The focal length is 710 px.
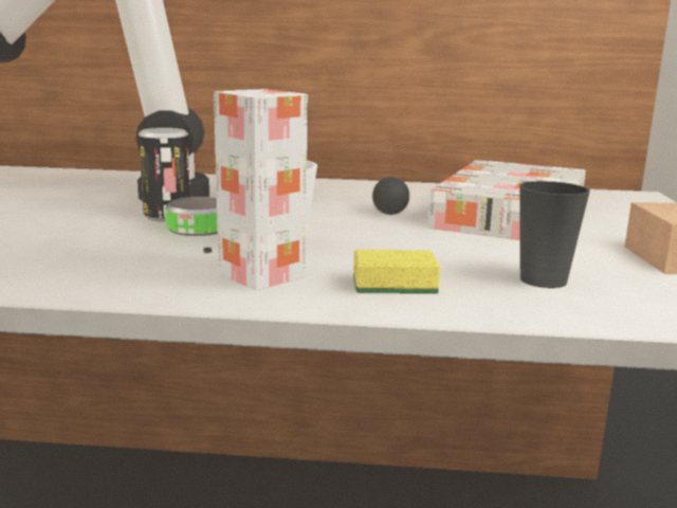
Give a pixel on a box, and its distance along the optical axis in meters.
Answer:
(489, 197), 0.941 meters

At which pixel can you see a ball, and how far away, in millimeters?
(390, 196), 1023 millimeters

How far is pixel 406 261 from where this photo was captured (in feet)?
2.418

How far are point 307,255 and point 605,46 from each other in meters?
0.799

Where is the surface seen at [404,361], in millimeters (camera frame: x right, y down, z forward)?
(143, 232, 1532)

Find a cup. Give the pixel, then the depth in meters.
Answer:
(549, 231), 0.739 meters

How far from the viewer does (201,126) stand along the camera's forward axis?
1.122 metres

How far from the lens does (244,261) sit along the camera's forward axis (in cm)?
74.0

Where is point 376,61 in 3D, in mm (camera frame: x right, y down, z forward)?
(72, -366, 1352)

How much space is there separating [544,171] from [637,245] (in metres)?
0.265

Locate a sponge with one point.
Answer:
(396,271)

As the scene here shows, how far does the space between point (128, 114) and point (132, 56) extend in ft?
1.313

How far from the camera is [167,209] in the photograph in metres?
0.928

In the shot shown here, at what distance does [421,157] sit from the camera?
1399 mm

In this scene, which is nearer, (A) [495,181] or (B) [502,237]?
(B) [502,237]

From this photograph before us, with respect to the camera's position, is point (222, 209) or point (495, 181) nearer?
point (222, 209)

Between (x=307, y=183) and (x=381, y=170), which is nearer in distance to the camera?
(x=307, y=183)

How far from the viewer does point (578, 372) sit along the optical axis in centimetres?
150.8

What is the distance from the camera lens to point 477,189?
0.977 meters

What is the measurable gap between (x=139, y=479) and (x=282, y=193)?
1047mm

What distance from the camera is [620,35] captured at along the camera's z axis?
51.34 inches
